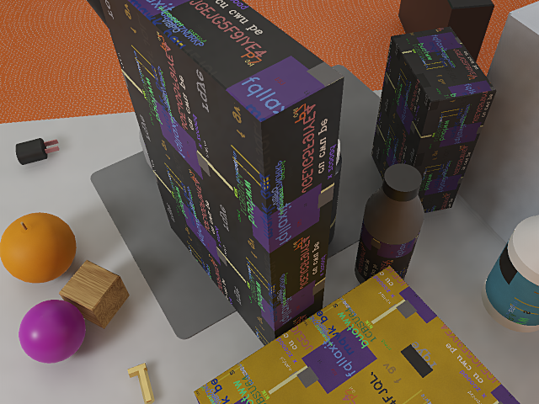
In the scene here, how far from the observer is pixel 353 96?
2.348ft

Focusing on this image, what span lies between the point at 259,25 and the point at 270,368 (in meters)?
0.267

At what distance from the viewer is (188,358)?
504mm

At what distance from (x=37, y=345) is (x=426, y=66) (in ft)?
1.389

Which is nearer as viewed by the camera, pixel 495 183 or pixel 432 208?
pixel 495 183

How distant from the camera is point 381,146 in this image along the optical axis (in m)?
0.604

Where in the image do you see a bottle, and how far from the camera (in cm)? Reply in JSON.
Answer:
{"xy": [391, 224], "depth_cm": 45.3}

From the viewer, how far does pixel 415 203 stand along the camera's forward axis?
44.8 centimetres

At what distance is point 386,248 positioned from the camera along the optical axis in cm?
47.6

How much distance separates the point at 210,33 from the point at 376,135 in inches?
13.81

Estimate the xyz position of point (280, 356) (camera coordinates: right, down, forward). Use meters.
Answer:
(0.009, 0.126, 0.438)

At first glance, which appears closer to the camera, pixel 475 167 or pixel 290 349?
pixel 290 349

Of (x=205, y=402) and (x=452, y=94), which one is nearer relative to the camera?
(x=205, y=402)

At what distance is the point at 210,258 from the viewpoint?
0.508 m

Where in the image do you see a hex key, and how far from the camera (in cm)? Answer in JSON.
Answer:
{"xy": [143, 381], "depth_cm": 48.5}

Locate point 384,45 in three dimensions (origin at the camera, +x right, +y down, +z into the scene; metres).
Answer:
(0.486, -0.664, 2.275)

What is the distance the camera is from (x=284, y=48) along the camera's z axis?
0.291 m

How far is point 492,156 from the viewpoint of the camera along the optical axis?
0.533 meters

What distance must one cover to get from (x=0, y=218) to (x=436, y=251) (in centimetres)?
48.7
